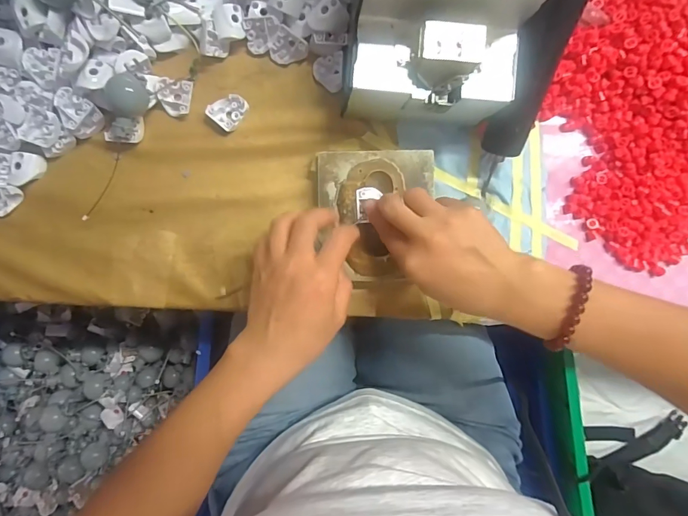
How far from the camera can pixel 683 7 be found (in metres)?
0.395

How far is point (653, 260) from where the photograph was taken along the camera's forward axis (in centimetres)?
42.4

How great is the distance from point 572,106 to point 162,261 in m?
0.415

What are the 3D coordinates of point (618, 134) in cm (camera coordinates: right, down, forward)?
(25.0, -11.6, 41.1)

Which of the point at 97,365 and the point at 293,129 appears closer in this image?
the point at 293,129

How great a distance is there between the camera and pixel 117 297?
0.375 metres

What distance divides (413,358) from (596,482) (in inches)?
18.92

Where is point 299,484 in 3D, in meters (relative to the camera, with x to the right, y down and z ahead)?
(-0.035, 0.163, 0.308)

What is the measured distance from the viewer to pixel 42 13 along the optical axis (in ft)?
1.019

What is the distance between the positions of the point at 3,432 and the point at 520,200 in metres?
0.806

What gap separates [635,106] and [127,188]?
1.561ft

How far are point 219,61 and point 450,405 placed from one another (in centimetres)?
41.8

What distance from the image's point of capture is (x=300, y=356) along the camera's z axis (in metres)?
0.295

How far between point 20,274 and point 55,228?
2.12 inches

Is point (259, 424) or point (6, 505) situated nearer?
point (259, 424)

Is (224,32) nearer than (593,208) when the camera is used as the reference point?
Yes

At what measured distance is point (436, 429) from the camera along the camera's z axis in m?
0.419

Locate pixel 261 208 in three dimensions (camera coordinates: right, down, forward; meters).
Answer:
(-0.081, -0.048, 0.386)

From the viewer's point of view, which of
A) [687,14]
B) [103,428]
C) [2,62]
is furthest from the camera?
[103,428]

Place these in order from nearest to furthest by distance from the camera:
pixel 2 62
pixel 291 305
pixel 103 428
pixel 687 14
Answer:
1. pixel 291 305
2. pixel 2 62
3. pixel 687 14
4. pixel 103 428

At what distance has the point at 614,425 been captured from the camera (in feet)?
2.564

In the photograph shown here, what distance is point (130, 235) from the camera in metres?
0.374

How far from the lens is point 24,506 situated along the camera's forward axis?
0.560 metres
